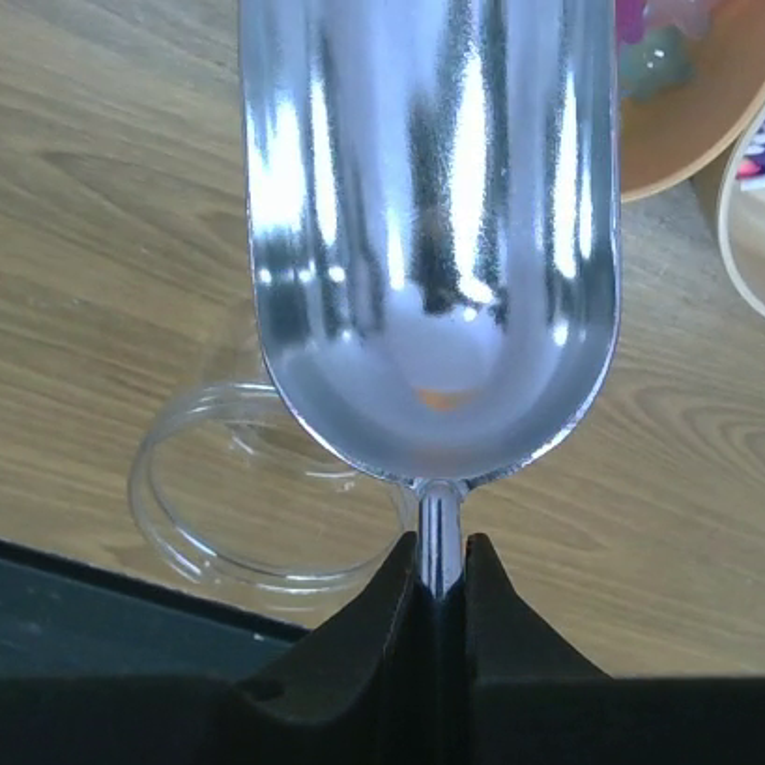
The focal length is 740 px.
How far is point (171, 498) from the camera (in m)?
0.297
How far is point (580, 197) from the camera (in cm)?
10.7
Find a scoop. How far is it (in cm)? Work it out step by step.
Pixel: (431, 141)
Edge pixels: (257, 301), (618, 292)
Size in pixels = sqrt((618 - 257)^2 + (301 - 292)^2) = 361 px
Actual size ≈ 5.4 cm
Distance = focal length * actual size / size in pixels = 740 * 5.4 / 361 = 11.1 cm
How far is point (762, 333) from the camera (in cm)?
24.1
